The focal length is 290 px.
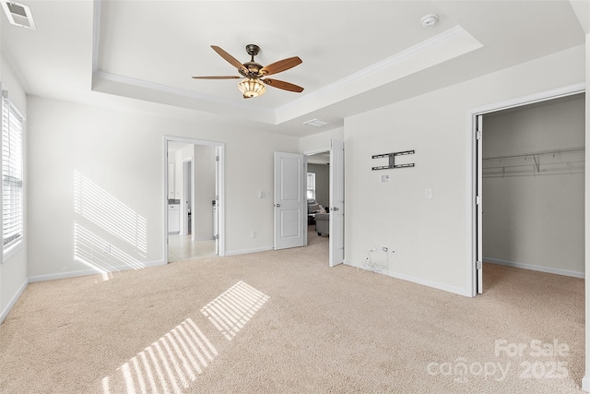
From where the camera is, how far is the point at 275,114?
17.0 feet

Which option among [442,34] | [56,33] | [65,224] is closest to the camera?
[56,33]

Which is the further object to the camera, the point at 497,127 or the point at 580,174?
the point at 497,127

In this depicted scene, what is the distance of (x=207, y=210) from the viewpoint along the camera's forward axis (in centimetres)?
734

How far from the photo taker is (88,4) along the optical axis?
194cm

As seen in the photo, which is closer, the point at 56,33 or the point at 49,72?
the point at 56,33

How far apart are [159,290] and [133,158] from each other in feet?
7.16

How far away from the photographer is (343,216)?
15.7 ft

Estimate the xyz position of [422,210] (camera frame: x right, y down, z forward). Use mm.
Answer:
(1629, 176, 3654)

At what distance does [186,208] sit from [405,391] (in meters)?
7.34

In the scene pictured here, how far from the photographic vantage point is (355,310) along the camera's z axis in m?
2.85

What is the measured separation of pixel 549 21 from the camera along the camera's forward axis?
2156 millimetres

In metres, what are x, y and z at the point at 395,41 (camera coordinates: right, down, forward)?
(0.99, -1.54, 2.84)

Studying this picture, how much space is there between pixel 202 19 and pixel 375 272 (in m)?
3.73

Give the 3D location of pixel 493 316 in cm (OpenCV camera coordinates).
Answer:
(185, 112, 267)

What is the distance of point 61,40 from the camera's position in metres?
2.38

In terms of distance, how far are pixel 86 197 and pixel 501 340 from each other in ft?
16.7

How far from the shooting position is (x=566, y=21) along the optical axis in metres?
2.15

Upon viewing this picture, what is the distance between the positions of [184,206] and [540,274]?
25.1ft

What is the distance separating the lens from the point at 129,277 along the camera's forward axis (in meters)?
4.01

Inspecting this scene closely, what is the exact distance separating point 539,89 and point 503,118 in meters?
2.32

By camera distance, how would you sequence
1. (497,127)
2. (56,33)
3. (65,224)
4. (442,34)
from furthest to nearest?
(497,127) > (65,224) > (442,34) > (56,33)

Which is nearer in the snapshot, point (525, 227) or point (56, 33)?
point (56, 33)
